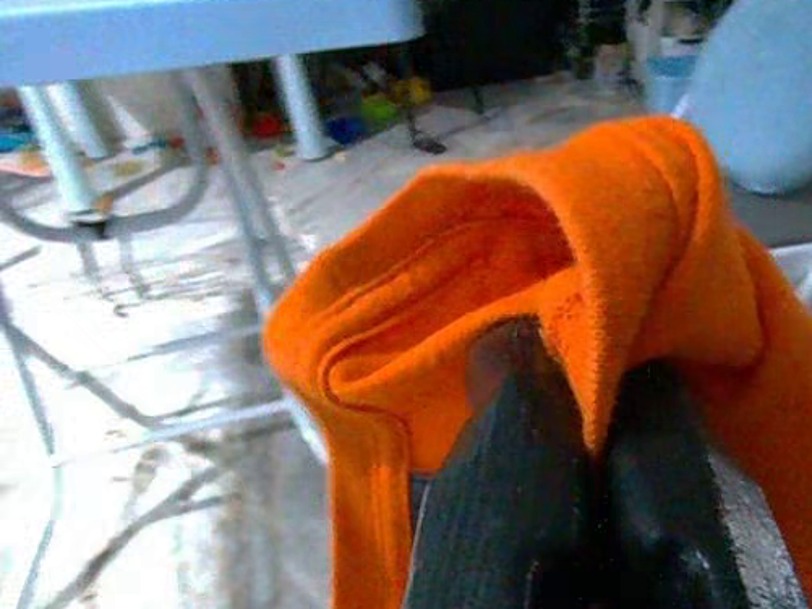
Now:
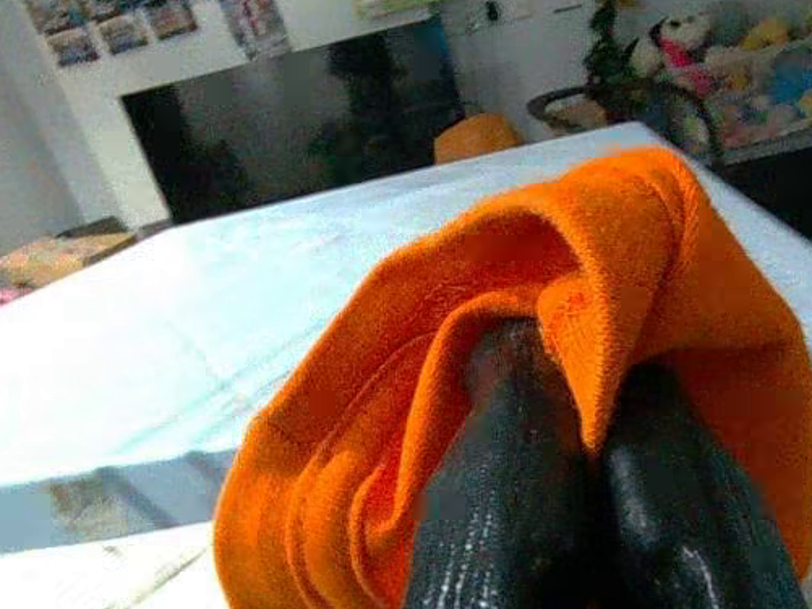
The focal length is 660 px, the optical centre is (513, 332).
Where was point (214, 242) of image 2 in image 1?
out of view
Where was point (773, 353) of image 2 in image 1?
on the gripper
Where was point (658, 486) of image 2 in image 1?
on the gripper
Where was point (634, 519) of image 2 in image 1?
on the gripper
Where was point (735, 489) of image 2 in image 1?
on the gripper
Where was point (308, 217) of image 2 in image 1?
out of view
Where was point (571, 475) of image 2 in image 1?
on the gripper
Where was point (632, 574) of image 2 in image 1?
on the gripper
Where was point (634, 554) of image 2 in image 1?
on the gripper
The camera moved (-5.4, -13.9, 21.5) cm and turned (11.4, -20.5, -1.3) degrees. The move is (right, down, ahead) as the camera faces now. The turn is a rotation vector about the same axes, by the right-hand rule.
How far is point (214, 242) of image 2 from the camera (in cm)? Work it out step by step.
Same point in image 1: out of view, so can't triangulate
Depth ≈ 83.6 cm
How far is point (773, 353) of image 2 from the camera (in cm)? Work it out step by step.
Same point in image 1: it moves with the camera, so can't triangulate
Depth ≈ 9.0 cm
